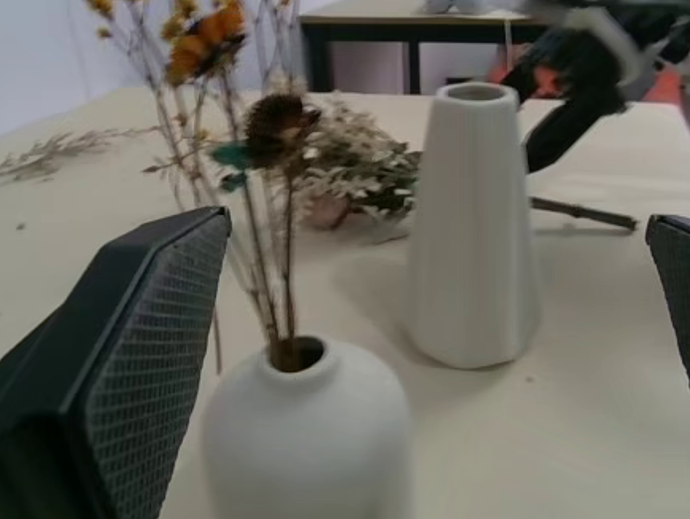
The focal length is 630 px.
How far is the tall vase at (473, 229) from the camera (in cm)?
32.7
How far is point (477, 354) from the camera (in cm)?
32.7
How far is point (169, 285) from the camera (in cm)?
7.8
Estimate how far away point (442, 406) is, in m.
0.31
